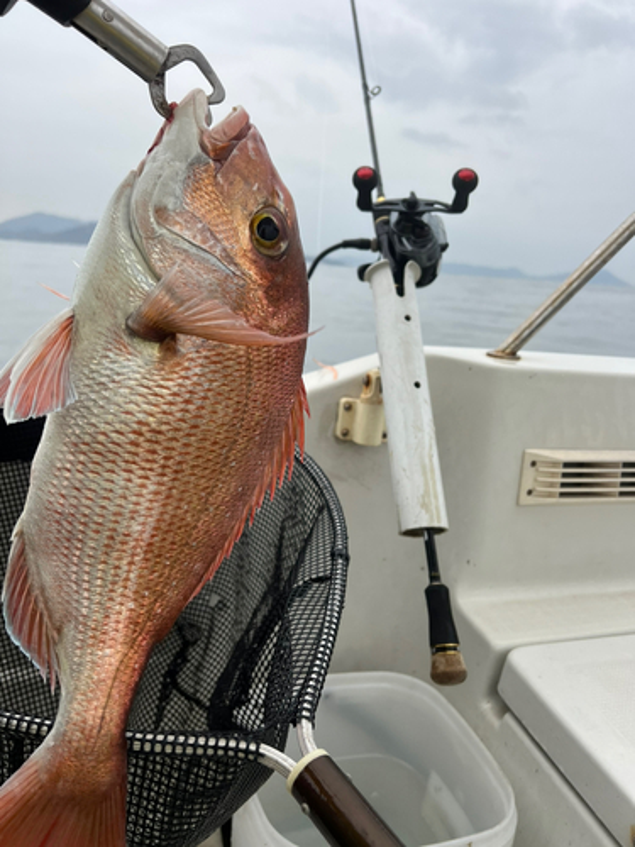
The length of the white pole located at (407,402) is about 0.260 m.
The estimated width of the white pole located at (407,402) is 0.039 m.
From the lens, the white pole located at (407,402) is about 0.945 m away.
